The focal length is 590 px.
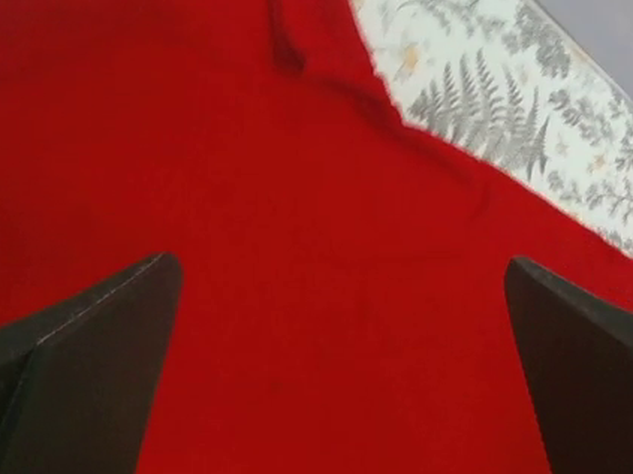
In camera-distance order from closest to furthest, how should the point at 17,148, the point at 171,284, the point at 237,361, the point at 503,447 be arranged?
1. the point at 171,284
2. the point at 17,148
3. the point at 237,361
4. the point at 503,447

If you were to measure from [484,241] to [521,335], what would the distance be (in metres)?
0.307

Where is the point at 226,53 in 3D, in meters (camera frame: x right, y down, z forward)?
(-0.048, -0.098, 0.310)

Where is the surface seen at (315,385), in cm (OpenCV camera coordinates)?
(-0.1, 8.7, 35.5)

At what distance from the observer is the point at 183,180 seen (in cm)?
30.1

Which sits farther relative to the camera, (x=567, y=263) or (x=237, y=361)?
(x=567, y=263)

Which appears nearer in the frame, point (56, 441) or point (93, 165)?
point (56, 441)

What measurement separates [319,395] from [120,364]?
255 mm

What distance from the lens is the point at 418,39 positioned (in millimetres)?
389

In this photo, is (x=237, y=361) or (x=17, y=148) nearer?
(x=17, y=148)

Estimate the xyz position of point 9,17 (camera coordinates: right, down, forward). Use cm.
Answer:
(-13.4, -9.6, 25.3)

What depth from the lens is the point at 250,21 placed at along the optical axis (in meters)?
0.316

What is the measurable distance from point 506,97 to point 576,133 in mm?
99

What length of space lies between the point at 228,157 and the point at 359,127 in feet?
0.302

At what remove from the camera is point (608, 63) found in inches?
20.42

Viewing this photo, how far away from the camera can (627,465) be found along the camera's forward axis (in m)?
0.084

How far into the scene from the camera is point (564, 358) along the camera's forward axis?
0.108 meters

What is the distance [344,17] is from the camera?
1.136 ft

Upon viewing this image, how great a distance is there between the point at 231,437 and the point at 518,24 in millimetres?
365

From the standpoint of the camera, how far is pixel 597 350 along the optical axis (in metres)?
0.093

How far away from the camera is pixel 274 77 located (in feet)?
1.073

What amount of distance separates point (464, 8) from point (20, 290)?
13.33 inches

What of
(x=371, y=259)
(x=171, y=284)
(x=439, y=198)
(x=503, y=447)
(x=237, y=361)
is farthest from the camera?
(x=503, y=447)
